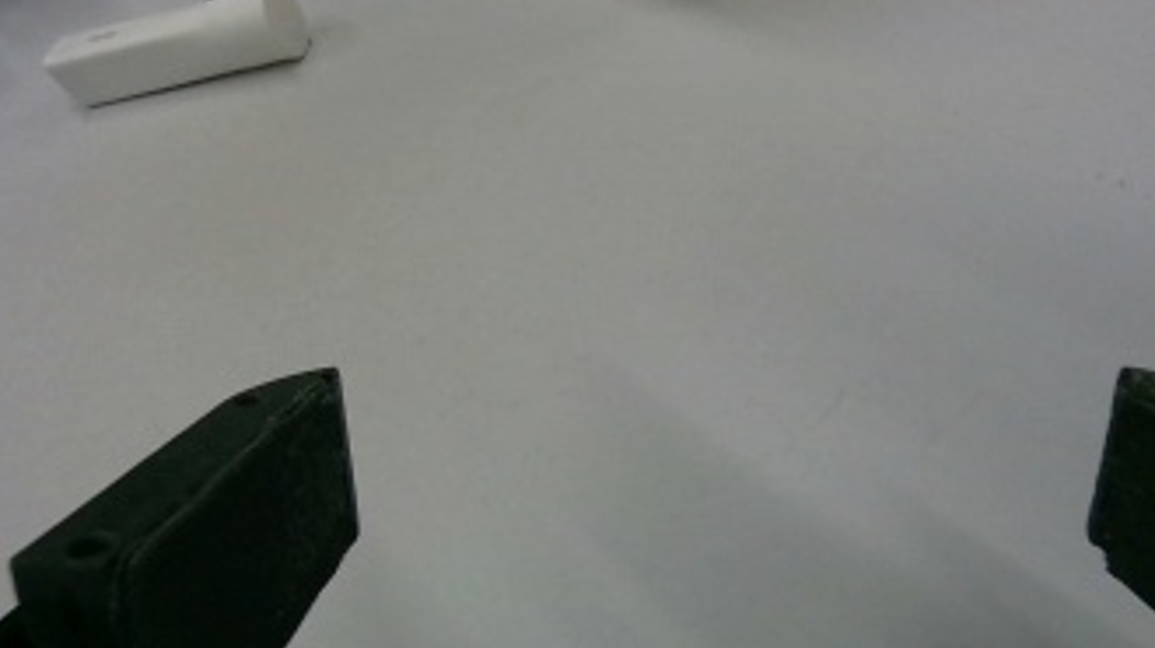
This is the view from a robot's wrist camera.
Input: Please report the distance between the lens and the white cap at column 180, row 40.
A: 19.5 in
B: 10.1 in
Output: B
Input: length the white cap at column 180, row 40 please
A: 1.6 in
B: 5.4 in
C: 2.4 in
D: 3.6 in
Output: D
